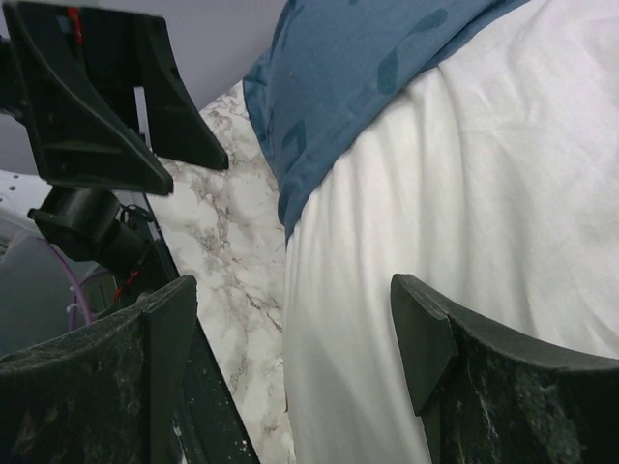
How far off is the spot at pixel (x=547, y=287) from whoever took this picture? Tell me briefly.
Roughly 10.1 cm from the viewpoint.
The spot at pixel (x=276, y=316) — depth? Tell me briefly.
Approximately 42.1 cm.
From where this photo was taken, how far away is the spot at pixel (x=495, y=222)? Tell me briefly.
11.9 cm from the camera.
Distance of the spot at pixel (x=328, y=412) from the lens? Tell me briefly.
Maybe 16.8 cm.
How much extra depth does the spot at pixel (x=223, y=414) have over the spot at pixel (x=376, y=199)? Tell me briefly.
Approximately 21.2 cm.
